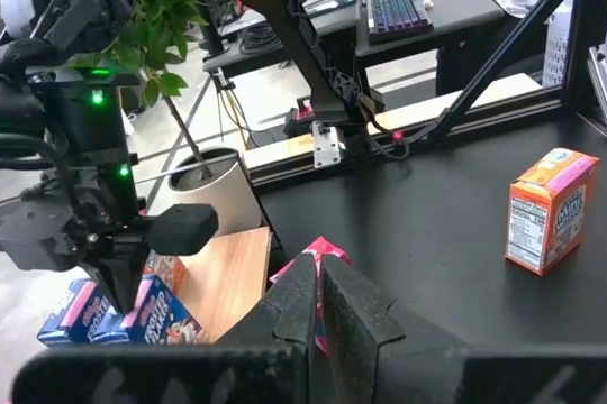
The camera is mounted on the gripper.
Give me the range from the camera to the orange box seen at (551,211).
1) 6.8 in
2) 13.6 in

2) 13.6 in

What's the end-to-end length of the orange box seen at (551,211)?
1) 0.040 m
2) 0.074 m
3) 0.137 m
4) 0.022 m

3) 0.137 m

